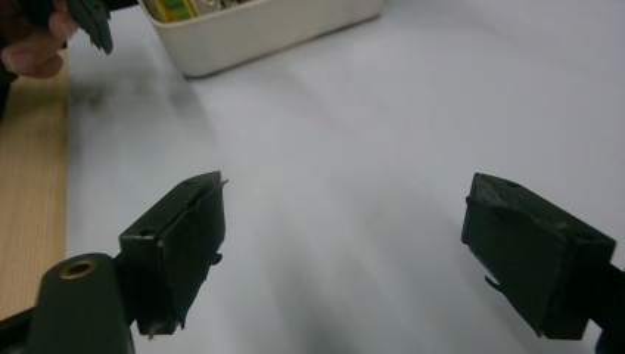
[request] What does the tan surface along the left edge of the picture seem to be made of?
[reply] Wood or wood-look laminate
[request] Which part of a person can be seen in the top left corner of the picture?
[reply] A hand (fingers)
[request] Estimate how far from the lens the white tub seen at <251, 34> is. (in mm)
[reply] 265
[request] What depth does the camera see the spot at <581, 49> at? (in mm)
[reply] 252
[request] Quick check: how far is the spot at <164, 22> from the white tub seen at <251, 34>? (in mm)
[reply] 66
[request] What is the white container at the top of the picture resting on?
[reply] A white surface
[request] Quick one: depth of the spot at <71, 171>? (in mm)
[reply] 214
